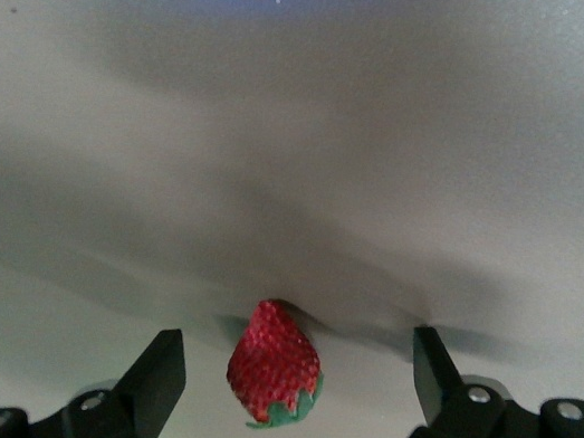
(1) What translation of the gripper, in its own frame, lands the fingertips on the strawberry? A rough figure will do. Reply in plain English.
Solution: Looks like 1 cm to the left, 0 cm down and 2 cm back.
